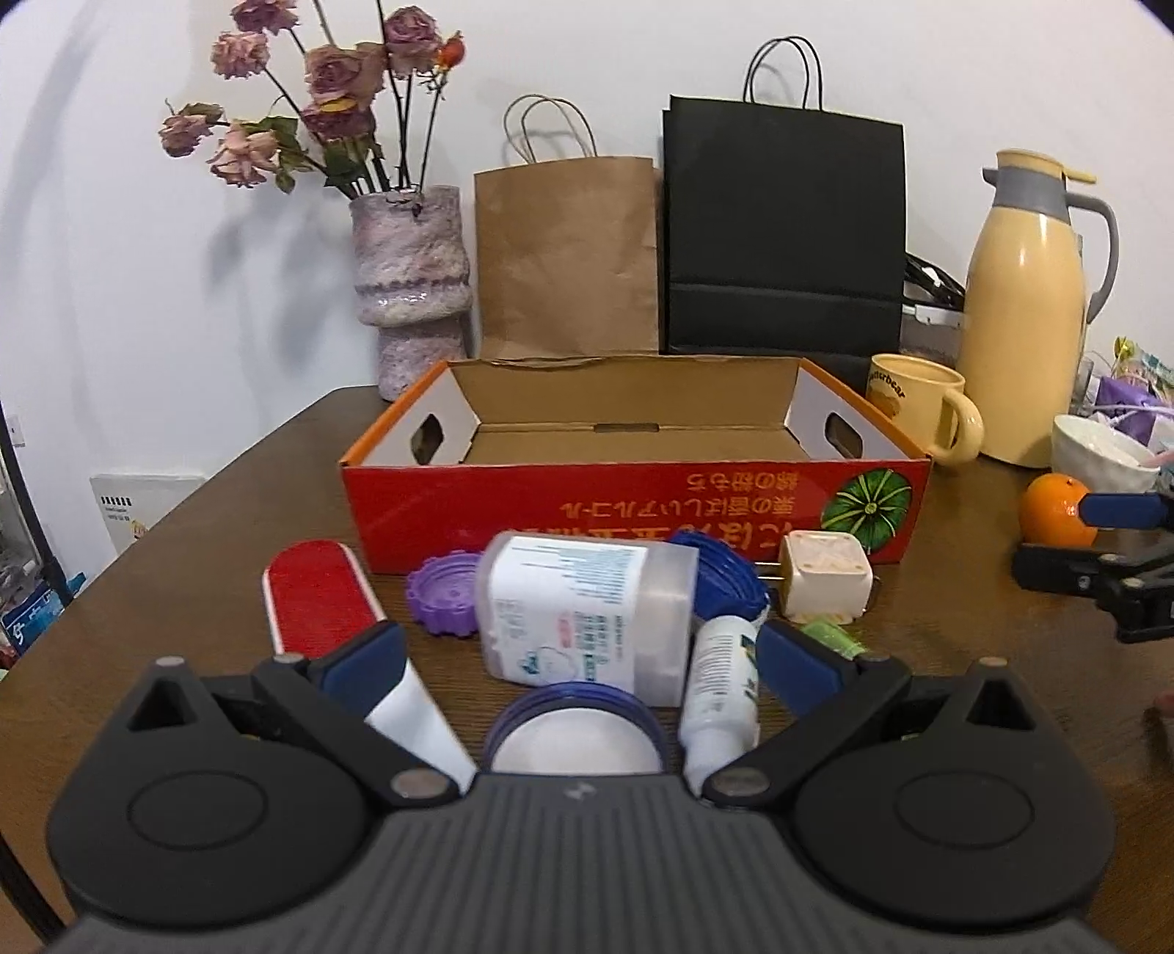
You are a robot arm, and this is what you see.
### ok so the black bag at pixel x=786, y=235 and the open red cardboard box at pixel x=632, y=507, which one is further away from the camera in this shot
The black bag

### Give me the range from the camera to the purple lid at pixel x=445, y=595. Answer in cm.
About 25.4 centimetres

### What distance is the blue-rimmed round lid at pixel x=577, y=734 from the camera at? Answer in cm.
About 20.1 centimetres

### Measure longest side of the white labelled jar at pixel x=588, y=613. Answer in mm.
About 83 millimetres

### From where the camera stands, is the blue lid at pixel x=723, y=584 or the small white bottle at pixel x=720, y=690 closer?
The small white bottle

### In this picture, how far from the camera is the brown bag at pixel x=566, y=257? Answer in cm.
About 54.9 centimetres

